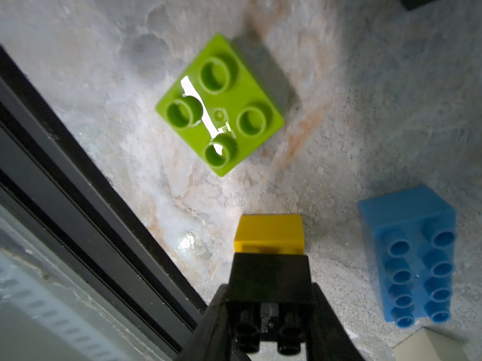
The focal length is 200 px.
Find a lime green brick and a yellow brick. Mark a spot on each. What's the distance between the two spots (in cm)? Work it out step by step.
Lime green brick: pixel (220, 105), depth ≈ 6.4 cm
Yellow brick: pixel (268, 232), depth ≈ 9.4 cm
Difference across the image ≈ 4.7 cm
Depth difference = 9.4 − 6.4 = 3.0 cm
Distance = √(difference across the image² + depth difference²) = √(4.7² + 3.0²) = 5.6 cm
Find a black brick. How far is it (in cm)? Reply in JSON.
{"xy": [269, 275], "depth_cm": 7.8}
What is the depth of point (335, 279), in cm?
12.5
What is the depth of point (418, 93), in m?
0.077
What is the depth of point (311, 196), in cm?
9.9
